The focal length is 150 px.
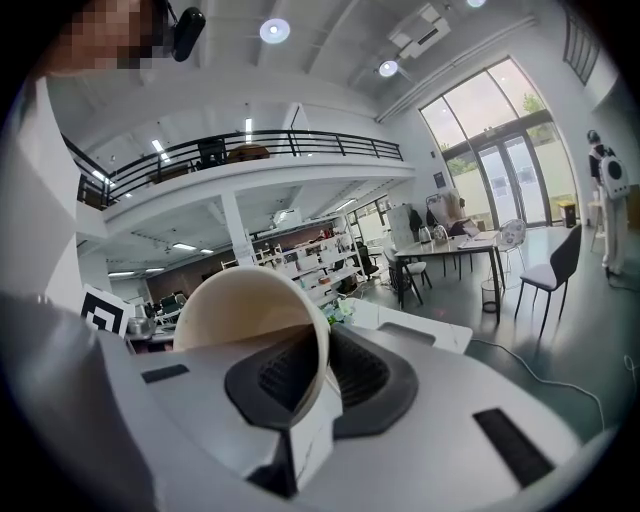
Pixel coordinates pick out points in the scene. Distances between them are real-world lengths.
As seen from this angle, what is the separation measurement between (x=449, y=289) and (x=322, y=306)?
82.65 inches

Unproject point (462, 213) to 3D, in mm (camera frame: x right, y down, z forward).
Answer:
(3752, -1046, 3192)

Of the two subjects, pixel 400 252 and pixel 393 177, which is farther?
pixel 393 177

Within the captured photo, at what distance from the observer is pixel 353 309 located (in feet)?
1.761

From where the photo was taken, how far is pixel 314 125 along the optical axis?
3253 millimetres

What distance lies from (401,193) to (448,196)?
1.719 m

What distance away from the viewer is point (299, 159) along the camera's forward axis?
2530mm

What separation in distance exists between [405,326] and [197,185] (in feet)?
9.737

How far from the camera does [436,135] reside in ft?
10.617

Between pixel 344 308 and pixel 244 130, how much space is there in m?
6.409

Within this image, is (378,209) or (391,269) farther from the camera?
(378,209)

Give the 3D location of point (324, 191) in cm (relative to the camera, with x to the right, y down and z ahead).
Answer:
(0.0, -180.8, 433.0)

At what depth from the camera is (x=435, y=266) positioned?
8.672 ft

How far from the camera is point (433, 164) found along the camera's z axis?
3.592m

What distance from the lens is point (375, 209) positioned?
6338 millimetres

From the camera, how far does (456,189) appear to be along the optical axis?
10.452 ft

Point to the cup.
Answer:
(241,305)

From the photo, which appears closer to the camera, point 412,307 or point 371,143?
point 412,307
